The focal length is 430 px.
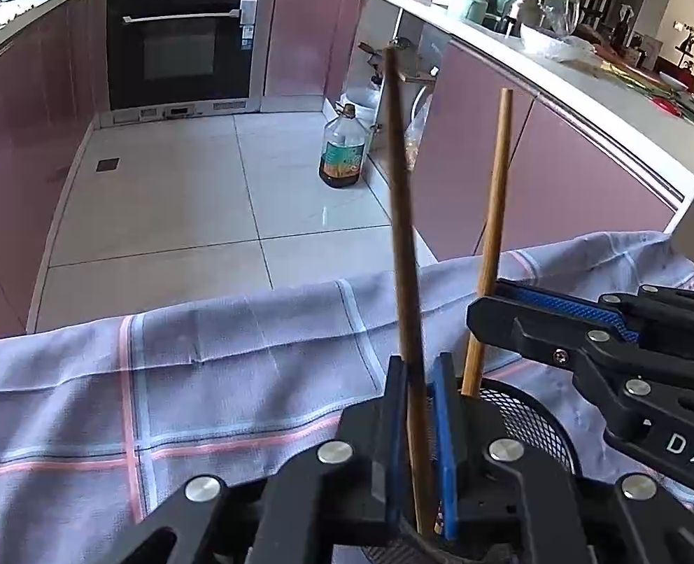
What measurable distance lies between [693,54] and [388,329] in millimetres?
5126

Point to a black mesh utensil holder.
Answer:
[527,421]

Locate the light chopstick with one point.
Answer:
(495,225)

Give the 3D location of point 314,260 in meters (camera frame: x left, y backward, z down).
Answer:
(0.109, -1.441, -0.071)

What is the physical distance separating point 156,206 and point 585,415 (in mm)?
1589

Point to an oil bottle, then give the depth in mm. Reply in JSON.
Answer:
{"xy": [343, 148], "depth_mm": 1641}

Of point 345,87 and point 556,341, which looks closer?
point 556,341

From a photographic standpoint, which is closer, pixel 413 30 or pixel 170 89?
pixel 413 30

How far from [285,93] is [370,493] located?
7.571 ft

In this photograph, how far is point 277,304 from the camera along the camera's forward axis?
1.041 feet

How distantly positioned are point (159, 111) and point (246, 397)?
2129mm

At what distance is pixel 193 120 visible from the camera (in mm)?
2021

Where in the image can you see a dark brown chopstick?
(399, 225)

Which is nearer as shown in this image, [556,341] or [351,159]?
[556,341]

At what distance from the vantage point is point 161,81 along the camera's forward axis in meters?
1.84

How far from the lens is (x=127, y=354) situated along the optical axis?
26.2cm

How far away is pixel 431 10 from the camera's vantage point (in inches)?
43.61

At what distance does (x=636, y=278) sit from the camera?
1.316 feet

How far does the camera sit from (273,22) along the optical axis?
179.1 cm

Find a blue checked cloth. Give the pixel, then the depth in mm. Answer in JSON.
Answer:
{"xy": [66, 400], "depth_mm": 231}

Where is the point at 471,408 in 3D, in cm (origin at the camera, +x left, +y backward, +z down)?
(-3.0, -9.9, 3.1)

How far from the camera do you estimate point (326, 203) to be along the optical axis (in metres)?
1.67
